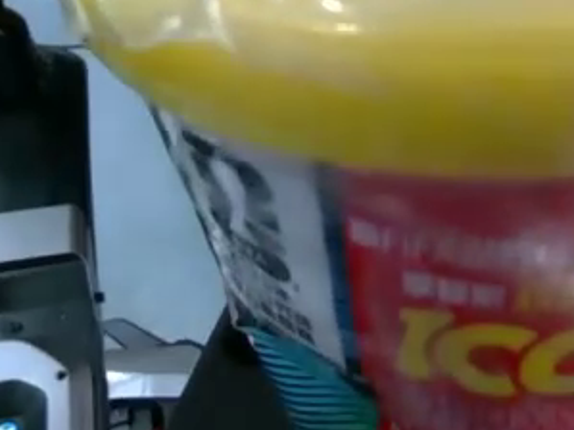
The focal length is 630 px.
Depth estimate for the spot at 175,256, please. 113.4 cm
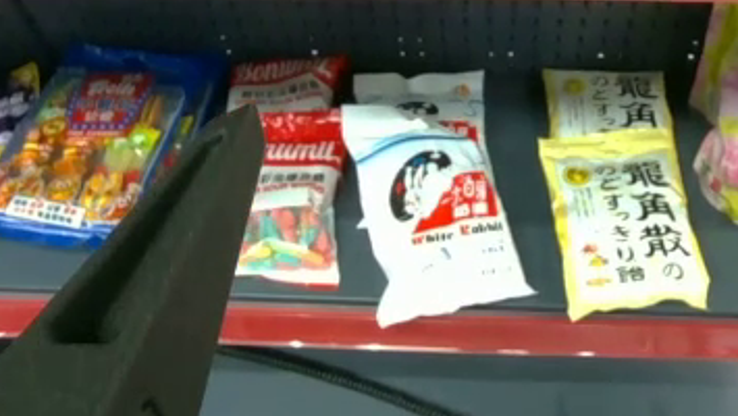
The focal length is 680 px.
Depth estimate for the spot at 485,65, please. 65.4 cm
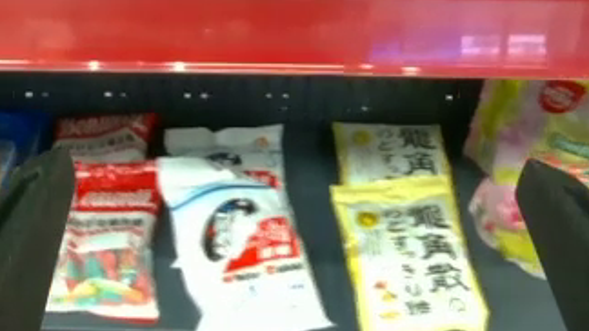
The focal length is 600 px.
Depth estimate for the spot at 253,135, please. 63.7 cm
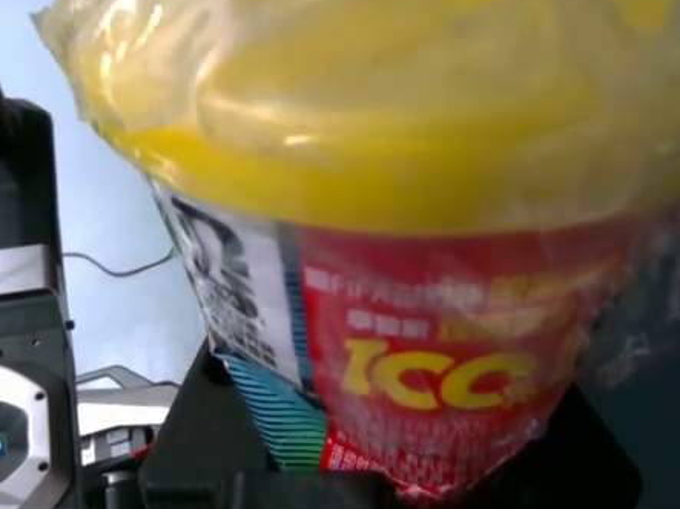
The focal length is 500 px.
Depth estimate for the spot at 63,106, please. 138.0 cm
